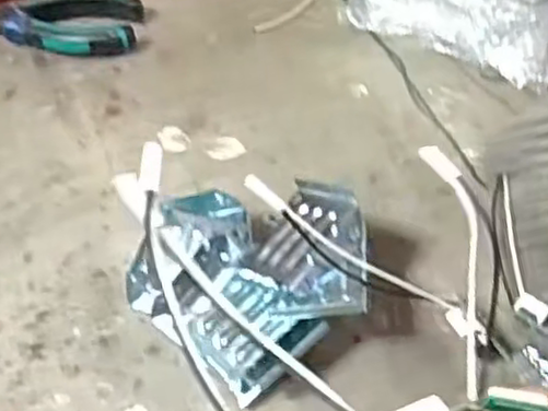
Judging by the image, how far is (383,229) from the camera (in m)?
0.43

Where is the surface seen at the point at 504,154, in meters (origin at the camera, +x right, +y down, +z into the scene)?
(0.133, -0.029, 0.433)

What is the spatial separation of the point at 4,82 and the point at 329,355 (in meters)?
0.30

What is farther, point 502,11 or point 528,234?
point 502,11

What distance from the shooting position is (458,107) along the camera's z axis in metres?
0.48

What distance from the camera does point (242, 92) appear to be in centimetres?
50.6

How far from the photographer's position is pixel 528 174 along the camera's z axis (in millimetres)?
421

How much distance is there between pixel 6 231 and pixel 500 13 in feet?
1.04

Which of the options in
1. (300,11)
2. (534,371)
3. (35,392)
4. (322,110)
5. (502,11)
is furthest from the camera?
(300,11)

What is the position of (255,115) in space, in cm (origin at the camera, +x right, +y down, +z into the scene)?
(-1.2, -5.8, 49.3)

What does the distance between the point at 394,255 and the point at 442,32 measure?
0.525 ft

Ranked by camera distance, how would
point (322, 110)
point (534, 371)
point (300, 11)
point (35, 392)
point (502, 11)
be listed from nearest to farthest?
point (534, 371)
point (35, 392)
point (502, 11)
point (322, 110)
point (300, 11)

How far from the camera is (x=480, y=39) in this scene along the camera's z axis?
18.40 inches

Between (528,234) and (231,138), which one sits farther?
(231,138)

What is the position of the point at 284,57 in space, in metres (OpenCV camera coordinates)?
(0.008, -0.101, 0.522)

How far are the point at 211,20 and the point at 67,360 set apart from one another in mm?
264

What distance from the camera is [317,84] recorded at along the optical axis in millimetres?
504

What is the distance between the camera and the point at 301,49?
52.5cm

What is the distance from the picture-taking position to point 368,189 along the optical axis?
1.477 feet

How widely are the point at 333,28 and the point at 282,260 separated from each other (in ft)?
0.73

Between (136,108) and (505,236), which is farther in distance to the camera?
(136,108)

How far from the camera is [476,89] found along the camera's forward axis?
0.48 metres

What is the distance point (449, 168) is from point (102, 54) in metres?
0.31
